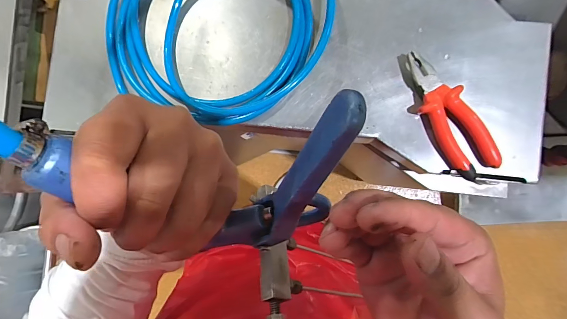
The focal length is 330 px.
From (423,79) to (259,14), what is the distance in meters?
0.266

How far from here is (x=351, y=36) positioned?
489 millimetres

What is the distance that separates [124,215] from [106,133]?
3.8 centimetres

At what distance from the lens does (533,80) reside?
447mm

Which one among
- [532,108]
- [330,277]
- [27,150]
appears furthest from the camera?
[532,108]

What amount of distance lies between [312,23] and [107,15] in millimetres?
323

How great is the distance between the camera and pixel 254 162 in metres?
1.330

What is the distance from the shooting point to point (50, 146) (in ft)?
0.454

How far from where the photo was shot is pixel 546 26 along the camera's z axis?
0.462 m

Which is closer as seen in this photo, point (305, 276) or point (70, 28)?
point (305, 276)

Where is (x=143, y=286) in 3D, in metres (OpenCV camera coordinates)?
(-0.123, 0.111, 0.286)

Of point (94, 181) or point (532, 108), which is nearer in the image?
point (94, 181)

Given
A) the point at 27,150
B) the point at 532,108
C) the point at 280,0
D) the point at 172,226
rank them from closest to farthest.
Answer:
the point at 27,150 < the point at 172,226 < the point at 532,108 < the point at 280,0

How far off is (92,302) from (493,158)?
0.488m

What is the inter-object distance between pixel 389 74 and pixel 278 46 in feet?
0.568

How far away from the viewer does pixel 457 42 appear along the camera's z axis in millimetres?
473

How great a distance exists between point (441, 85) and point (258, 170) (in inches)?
38.25

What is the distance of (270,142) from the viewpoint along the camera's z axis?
1259mm

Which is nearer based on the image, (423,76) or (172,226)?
(172,226)

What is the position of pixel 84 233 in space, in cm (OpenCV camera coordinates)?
(-8.2, 3.1, 13.4)

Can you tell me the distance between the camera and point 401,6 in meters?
0.479

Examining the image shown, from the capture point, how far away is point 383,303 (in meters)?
0.221

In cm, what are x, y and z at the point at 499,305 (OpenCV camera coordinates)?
(12.2, 8.2, 18.3)
